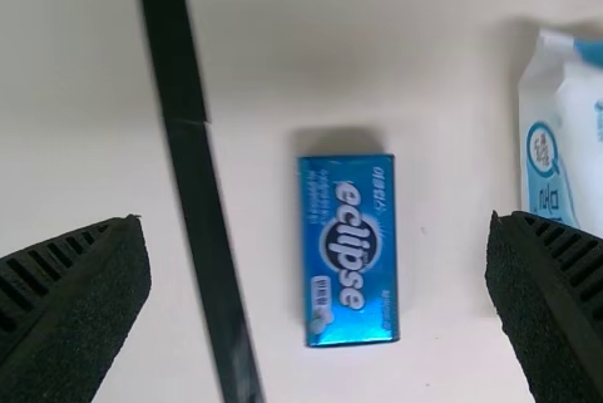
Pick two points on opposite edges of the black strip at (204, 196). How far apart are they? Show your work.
Real size ≈ 1.6 cm
Endpoints: (181, 201), (219, 193)
Size in the image = sqrt((219 - 181)^2 + (201 - 193)^2) = 39 px
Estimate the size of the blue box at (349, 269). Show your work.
Real size ≈ 7.2 cm
Endpoints: (345, 155), (352, 342)
Size in the image = sqrt((352 - 345)^2 + (342 - 155)^2) = 187 px
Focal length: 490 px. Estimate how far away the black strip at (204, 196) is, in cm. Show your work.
Depth = focal length * real size / size in the image = 490 * 1.6 / 39 = 20.1 cm
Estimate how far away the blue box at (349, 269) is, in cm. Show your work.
Depth = focal length * real size / size in the image = 490 * 7.2 / 187 = 18.9 cm
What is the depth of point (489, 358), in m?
0.226
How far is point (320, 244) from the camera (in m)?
0.190
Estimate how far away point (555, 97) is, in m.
0.178
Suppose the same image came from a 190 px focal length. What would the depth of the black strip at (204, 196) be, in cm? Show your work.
Depth = focal length * real size / size in the image = 190 * 1.6 / 39 = 7.8 cm
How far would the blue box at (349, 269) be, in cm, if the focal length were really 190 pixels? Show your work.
Depth = focal length * real size / size in the image = 190 * 7.2 / 187 = 7.3 cm
